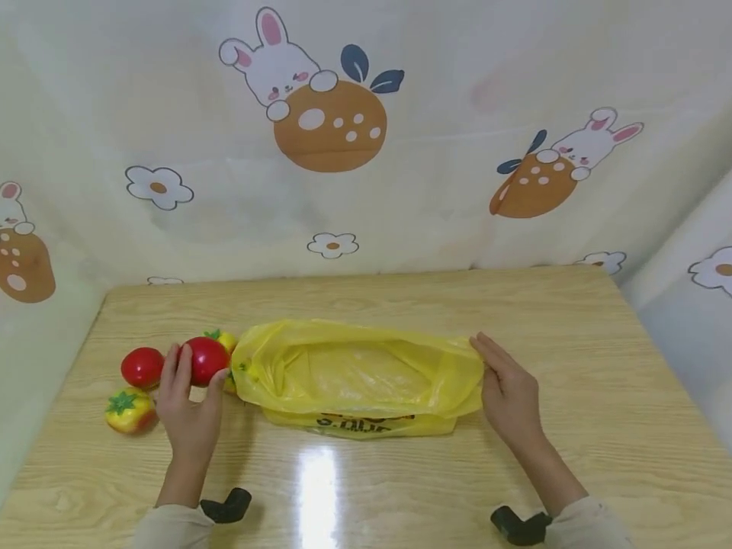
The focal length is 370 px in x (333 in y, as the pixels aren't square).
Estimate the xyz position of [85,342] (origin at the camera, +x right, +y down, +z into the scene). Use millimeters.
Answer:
(-536, 146, 658)

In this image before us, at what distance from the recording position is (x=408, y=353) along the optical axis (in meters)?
0.63

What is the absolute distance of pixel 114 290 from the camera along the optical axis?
70.7cm

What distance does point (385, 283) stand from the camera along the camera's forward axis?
2.501ft

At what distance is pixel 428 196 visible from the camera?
562mm

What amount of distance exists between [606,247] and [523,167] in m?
0.31

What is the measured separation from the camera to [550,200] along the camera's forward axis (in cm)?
62.7

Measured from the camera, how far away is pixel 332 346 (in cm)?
64.0

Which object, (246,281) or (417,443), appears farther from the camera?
(246,281)

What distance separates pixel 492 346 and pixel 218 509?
1.291 feet

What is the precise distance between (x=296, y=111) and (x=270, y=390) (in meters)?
0.42

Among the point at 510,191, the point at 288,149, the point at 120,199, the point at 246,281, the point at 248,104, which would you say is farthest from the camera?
the point at 246,281

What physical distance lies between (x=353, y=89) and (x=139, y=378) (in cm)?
56.2

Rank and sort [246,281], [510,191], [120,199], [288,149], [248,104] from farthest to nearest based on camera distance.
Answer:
[246,281] > [510,191] > [120,199] > [288,149] > [248,104]

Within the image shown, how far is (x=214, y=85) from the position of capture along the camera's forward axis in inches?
14.93

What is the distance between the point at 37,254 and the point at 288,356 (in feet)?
1.46

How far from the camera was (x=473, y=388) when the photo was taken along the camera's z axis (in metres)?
0.55

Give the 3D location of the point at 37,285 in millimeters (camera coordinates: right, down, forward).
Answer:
(-521, 20, 537)

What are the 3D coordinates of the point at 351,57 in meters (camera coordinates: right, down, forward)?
(-0.015, -0.235, 0.368)

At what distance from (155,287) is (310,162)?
1.550 feet

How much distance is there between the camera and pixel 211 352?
49.5cm

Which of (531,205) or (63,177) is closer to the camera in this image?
(63,177)

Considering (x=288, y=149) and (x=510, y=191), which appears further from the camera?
(x=510, y=191)
